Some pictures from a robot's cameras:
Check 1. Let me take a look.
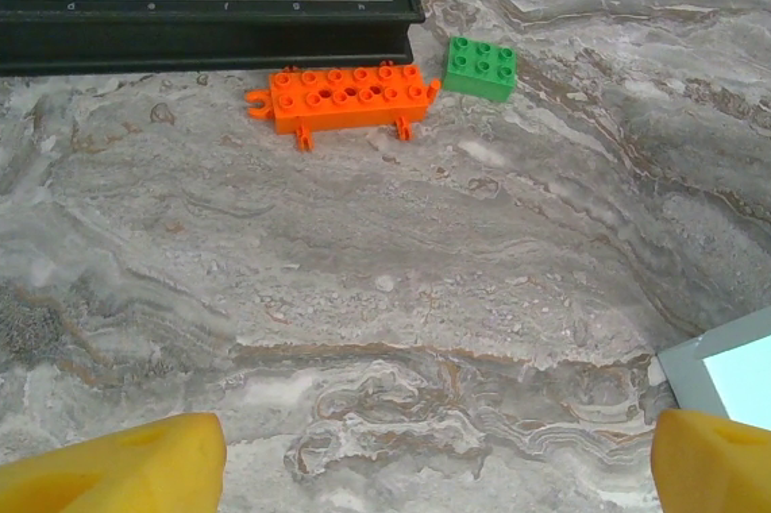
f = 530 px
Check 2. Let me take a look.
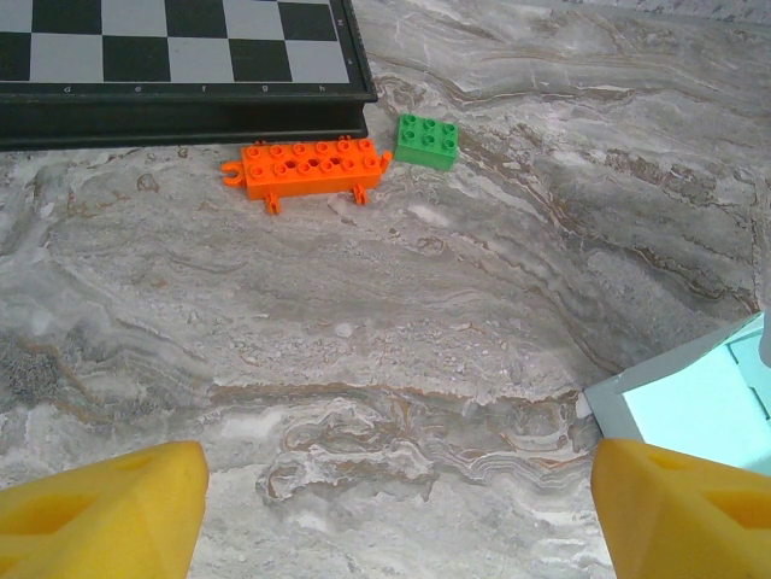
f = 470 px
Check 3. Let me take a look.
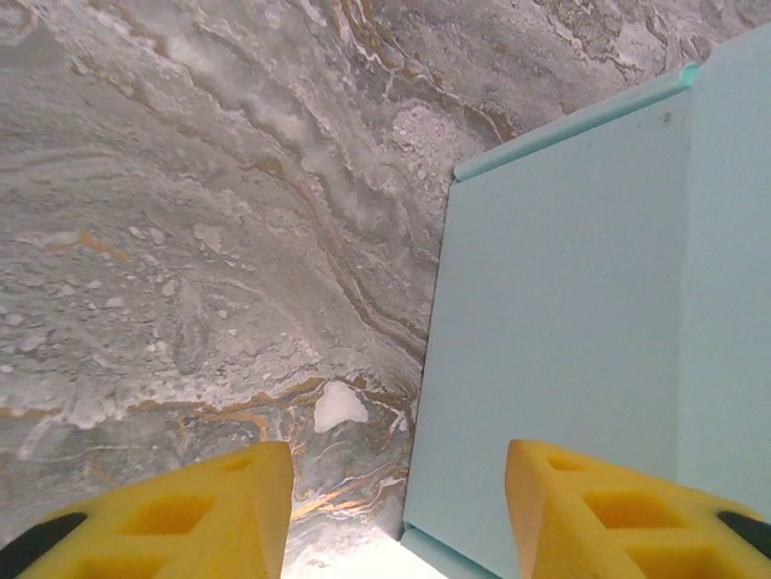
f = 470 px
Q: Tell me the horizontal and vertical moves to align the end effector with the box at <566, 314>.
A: right 51mm / up 4mm
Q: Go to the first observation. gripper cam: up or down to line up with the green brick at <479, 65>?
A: up
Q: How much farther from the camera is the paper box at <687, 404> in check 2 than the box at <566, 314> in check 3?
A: 207mm
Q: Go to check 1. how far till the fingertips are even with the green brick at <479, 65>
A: 309mm
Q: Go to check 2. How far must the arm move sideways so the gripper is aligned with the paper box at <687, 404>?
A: right 217mm
